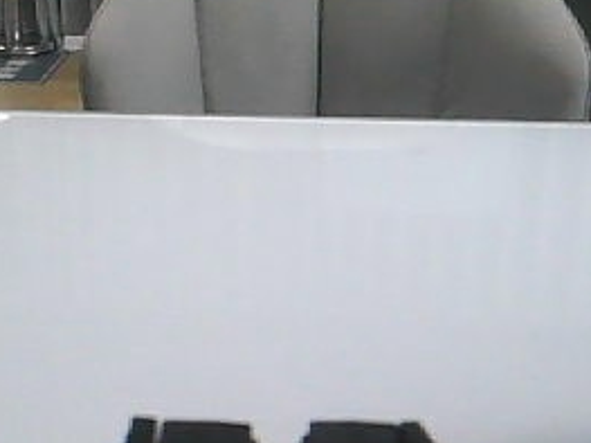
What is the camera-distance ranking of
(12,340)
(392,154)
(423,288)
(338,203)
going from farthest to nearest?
(392,154), (338,203), (423,288), (12,340)

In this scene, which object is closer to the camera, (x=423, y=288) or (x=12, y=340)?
(x=12, y=340)

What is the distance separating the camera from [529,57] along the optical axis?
41.89 inches

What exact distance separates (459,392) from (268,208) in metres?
0.24

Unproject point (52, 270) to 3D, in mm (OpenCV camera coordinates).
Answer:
(-133, 27, 602)

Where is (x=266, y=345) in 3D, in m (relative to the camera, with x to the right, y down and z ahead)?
(-0.014, 0.060, 0.531)

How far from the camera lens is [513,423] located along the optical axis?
46.5cm

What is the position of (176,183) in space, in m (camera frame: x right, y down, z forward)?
(-0.079, -0.025, 0.730)

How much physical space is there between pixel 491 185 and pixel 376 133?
123 millimetres

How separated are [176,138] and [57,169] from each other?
0.10 m

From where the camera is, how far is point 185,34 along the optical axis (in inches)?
42.90

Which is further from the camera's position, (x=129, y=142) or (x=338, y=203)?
(x=129, y=142)

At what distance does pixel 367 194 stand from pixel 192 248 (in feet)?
0.46

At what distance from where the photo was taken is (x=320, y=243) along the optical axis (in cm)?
64.7

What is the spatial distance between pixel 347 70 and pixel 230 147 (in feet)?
1.26

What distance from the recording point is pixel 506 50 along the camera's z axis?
3.532 feet

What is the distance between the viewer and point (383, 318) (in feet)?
1.84

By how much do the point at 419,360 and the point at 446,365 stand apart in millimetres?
13

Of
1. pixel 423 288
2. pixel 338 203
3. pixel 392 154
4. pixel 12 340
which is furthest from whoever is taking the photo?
pixel 392 154

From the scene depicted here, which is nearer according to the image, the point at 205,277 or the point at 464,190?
the point at 205,277

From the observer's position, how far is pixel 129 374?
50.3 cm

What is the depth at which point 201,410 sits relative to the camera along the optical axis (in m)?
0.48

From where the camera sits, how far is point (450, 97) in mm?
1119
